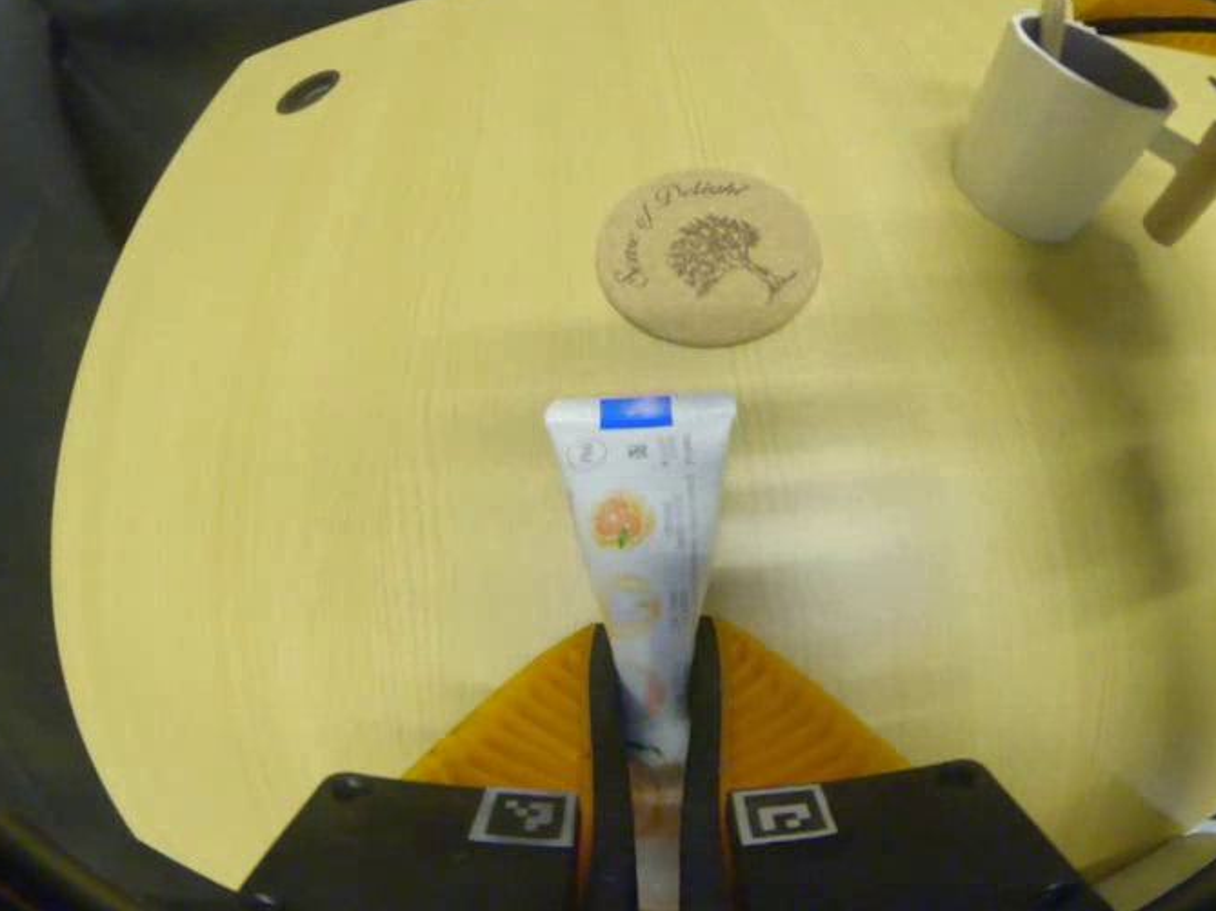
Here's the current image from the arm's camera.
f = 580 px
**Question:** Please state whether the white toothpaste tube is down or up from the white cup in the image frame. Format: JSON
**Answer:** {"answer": "down"}

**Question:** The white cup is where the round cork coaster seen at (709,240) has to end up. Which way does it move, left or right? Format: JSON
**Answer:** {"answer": "right"}

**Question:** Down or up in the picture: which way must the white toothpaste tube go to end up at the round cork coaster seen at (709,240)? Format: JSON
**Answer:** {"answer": "up"}

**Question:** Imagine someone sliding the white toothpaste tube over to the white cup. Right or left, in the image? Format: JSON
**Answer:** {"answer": "right"}

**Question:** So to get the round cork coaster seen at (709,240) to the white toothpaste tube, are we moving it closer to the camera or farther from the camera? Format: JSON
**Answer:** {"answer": "closer"}

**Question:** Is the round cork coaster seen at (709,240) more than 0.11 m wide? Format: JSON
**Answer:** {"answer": false}

